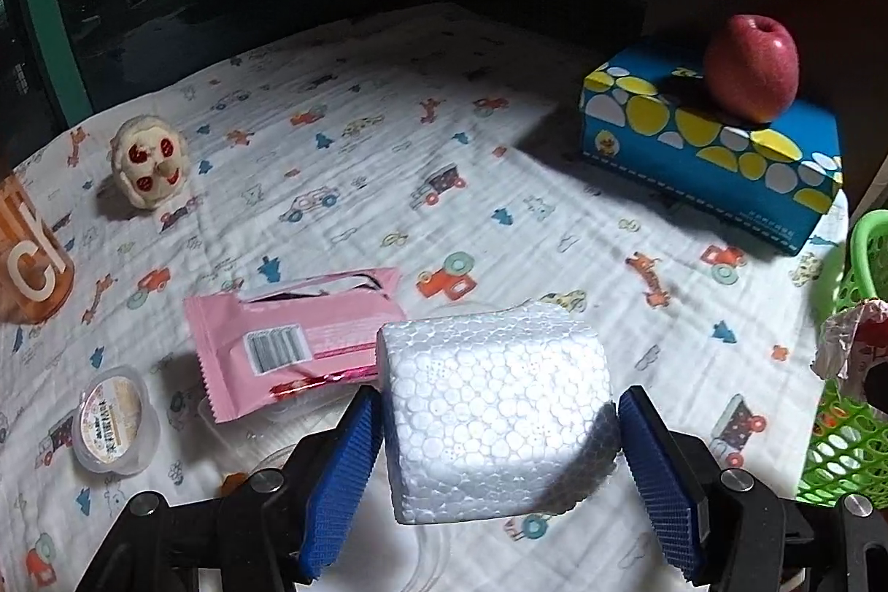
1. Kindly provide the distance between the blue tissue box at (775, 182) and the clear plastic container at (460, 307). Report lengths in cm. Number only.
25.0
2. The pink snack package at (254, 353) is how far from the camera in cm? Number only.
19.0
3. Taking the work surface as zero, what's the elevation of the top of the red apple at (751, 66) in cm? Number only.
15.9
